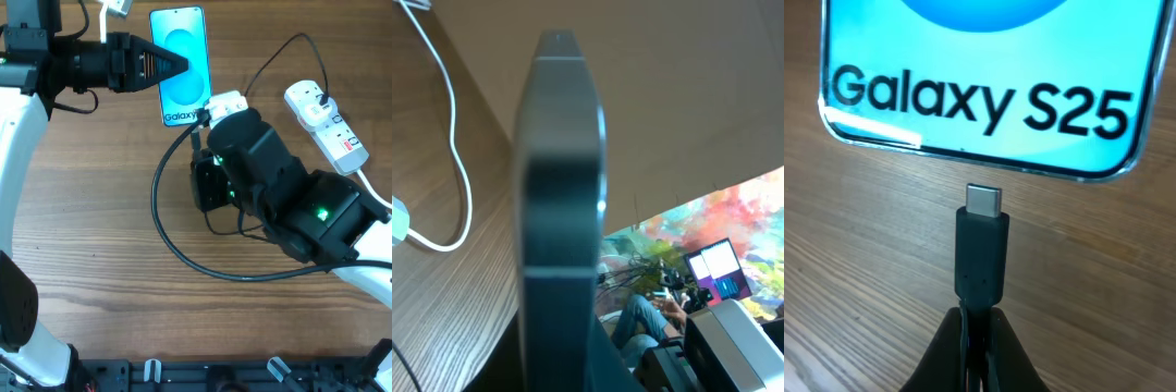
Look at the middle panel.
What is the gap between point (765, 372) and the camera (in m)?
0.135

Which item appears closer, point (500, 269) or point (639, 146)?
point (500, 269)

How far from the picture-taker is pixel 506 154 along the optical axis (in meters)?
0.885

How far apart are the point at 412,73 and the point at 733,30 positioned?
26.70 inches

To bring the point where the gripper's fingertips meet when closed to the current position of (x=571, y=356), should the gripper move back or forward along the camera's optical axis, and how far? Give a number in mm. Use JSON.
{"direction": "back", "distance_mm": 37}

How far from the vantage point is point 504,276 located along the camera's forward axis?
2.199 feet

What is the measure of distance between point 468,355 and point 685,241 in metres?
2.228

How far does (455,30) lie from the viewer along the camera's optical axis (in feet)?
2.720

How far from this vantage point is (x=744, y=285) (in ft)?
8.301

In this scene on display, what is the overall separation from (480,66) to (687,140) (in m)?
0.545

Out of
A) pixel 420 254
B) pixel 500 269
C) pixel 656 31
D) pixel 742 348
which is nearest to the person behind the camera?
pixel 742 348

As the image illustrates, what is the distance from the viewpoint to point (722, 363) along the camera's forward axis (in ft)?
0.471

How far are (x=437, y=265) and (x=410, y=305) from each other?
0.082 metres

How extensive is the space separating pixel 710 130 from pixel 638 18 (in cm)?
31.3

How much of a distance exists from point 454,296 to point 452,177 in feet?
0.732

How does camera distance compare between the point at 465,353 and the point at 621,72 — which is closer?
the point at 465,353

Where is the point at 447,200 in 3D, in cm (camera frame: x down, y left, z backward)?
(0.9, 24.4, -59.7)

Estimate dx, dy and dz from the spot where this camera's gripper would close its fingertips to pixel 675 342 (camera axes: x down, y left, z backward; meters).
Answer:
(0.053, -0.060, -0.118)

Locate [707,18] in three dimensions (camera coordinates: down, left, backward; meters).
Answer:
(-0.385, -0.256, -0.785)

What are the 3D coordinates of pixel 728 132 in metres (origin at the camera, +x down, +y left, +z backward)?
(-0.155, -0.339, -0.887)

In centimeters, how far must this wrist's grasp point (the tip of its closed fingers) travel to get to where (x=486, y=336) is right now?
52.4

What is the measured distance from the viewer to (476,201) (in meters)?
0.678

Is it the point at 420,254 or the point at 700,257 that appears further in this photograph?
the point at 700,257

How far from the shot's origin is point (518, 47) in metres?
0.828

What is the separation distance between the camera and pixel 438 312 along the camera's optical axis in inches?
18.96

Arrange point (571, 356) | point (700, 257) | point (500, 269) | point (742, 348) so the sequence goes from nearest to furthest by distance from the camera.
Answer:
point (571, 356), point (742, 348), point (500, 269), point (700, 257)

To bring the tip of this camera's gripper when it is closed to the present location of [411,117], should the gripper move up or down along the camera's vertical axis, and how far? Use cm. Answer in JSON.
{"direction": "up", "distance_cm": 16.9}
